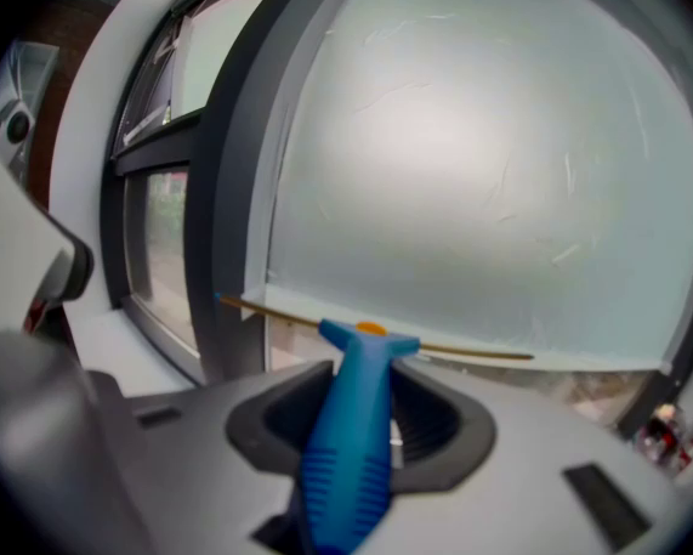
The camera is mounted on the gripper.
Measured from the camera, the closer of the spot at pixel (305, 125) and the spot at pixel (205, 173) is the spot at pixel (205, 173).
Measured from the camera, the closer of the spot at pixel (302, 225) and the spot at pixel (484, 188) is the spot at pixel (484, 188).
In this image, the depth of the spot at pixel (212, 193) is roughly 0.189 m.
